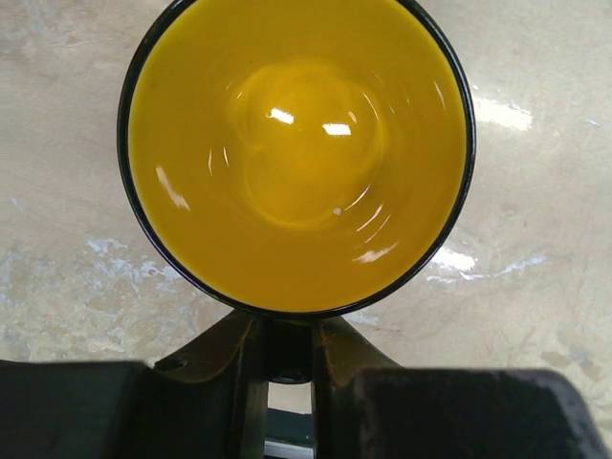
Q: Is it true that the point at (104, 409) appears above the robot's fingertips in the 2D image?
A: no
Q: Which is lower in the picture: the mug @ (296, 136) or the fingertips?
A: the fingertips
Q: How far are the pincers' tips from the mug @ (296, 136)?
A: 2.4 in
